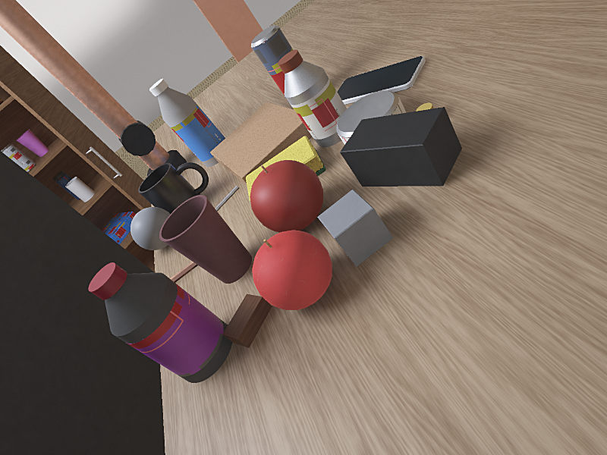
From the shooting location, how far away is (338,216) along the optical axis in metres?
0.385

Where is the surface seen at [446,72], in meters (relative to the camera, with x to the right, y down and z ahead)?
(0.185, -0.201, 0.537)

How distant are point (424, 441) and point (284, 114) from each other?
0.531m

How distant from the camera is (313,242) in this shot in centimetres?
37.0

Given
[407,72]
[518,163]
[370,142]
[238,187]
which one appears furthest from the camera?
[238,187]

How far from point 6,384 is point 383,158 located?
2.263 ft

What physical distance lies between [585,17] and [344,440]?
49.9 cm

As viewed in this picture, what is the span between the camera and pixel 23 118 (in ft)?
6.313

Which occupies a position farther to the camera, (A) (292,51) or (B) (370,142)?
(A) (292,51)

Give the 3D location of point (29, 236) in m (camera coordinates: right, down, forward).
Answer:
(-0.645, 0.022, 0.979)

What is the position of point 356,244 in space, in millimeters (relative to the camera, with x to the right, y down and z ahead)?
(49, 16, 380)

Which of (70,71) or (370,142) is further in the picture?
(70,71)

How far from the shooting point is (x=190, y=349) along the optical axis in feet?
1.253

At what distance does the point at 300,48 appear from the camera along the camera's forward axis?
0.966 m

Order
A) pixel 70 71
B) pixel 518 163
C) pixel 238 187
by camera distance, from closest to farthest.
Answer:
pixel 518 163, pixel 238 187, pixel 70 71

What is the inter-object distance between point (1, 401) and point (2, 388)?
0.023 meters

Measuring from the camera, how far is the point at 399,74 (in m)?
0.586

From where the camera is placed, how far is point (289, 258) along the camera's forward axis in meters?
0.353

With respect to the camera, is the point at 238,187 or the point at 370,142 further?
the point at 238,187

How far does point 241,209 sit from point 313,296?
0.877 ft

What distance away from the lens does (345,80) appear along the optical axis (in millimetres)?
676

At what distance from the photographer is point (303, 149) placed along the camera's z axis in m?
0.550

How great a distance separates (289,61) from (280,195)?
19.1 centimetres
